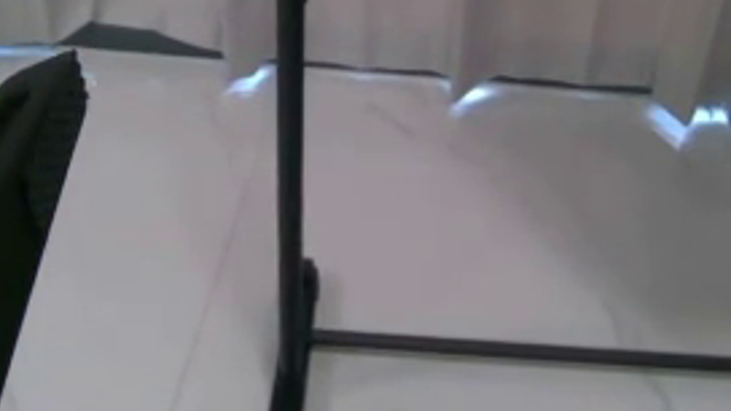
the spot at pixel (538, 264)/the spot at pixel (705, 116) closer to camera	the spot at pixel (538, 264)
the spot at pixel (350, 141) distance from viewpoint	4.7 feet
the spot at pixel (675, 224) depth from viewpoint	4.3 feet
